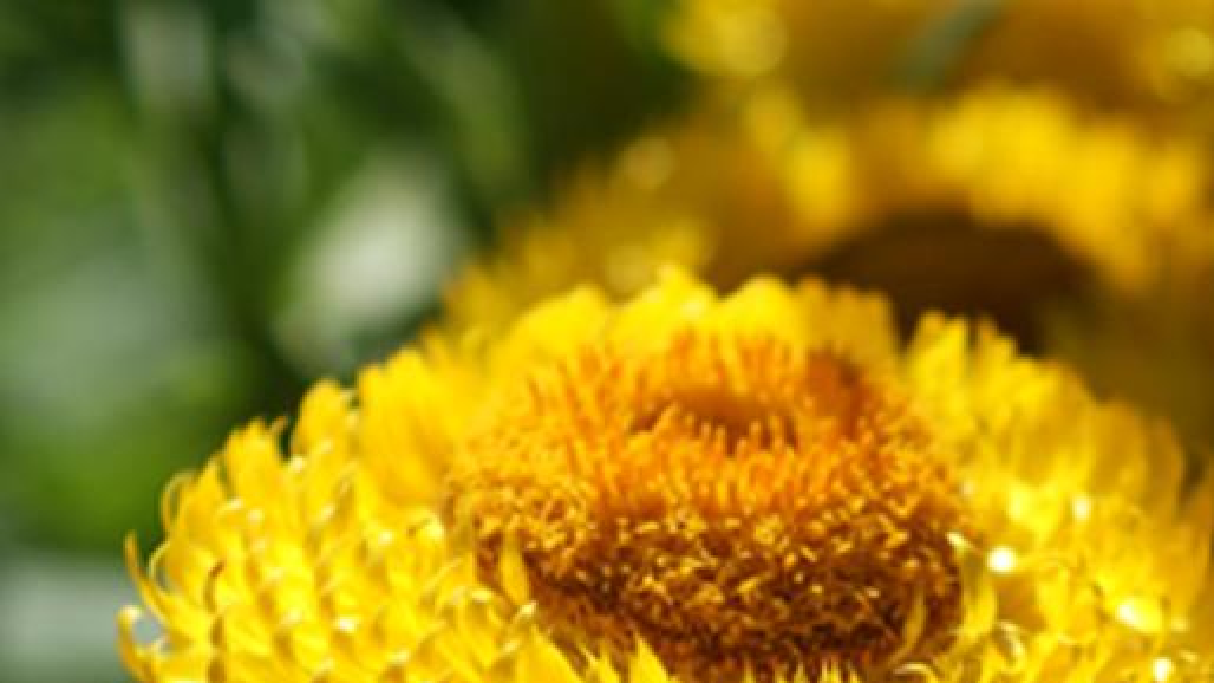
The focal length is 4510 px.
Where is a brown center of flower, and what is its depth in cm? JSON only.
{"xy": [716, 506], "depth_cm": 21.7}
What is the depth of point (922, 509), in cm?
22.1
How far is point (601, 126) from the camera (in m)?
0.32
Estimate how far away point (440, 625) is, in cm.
21.0
